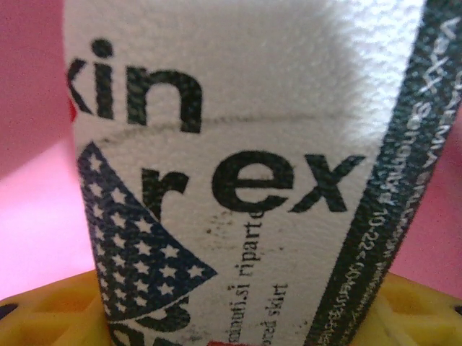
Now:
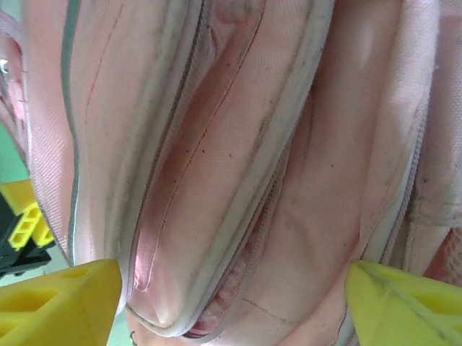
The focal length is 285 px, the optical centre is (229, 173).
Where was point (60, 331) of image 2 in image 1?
on the gripper
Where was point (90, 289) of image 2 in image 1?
on the gripper
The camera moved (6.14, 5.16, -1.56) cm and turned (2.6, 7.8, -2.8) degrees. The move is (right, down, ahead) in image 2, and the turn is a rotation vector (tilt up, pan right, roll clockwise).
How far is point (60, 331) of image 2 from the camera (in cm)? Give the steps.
In image 1: it moves with the camera, so can't triangulate
Estimated depth: about 6.3 cm
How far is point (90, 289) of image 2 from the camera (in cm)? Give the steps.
In image 1: it moves with the camera, so can't triangulate
Estimated depth: about 7.6 cm
